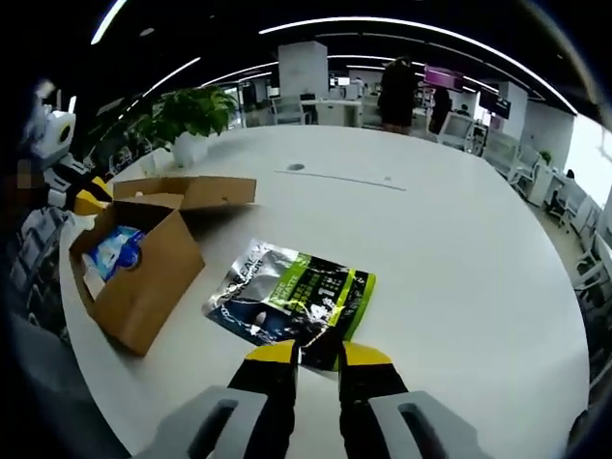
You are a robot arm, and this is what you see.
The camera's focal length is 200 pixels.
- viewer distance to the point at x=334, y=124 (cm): 274.4
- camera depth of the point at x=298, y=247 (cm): 26.2
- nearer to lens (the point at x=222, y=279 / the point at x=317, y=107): point at x=222, y=279
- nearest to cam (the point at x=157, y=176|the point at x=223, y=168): point at x=223, y=168
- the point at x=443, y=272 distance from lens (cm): 20.9
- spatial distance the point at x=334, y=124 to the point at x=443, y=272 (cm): 302.3
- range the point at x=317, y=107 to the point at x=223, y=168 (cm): 273.1
